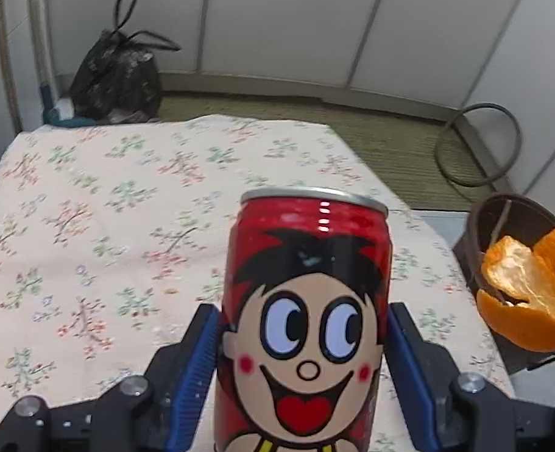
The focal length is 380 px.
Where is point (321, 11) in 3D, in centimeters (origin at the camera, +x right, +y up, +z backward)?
(9.9, 50.9, -78.1)

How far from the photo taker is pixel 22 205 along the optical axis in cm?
34.2

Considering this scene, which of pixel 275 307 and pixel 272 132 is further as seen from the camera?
pixel 272 132

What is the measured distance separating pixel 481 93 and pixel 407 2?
382mm

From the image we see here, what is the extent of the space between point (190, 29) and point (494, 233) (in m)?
0.775

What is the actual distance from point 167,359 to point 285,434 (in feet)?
0.121

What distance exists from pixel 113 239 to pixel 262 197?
0.294m

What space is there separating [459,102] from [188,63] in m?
0.817

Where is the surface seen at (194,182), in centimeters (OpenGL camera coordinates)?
(-9.5, 5.0, -41.8)

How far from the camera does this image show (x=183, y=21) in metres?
0.761

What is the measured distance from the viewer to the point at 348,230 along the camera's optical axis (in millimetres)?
96

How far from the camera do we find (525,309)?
19.7cm

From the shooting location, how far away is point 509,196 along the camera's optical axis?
48.6cm

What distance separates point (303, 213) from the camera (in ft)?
0.317

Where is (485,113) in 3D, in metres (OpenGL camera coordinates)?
(0.609, 0.332, -0.943)

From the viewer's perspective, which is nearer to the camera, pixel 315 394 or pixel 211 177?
pixel 315 394

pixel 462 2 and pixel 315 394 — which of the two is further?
pixel 462 2

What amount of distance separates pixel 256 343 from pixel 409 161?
0.956 meters

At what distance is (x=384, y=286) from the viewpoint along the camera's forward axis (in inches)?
4.04

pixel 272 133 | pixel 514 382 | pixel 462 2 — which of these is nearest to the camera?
pixel 272 133

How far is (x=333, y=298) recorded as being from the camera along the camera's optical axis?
0.093m

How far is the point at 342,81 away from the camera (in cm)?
95.3

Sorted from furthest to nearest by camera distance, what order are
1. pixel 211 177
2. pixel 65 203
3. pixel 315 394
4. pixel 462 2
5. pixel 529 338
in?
1. pixel 462 2
2. pixel 211 177
3. pixel 65 203
4. pixel 529 338
5. pixel 315 394
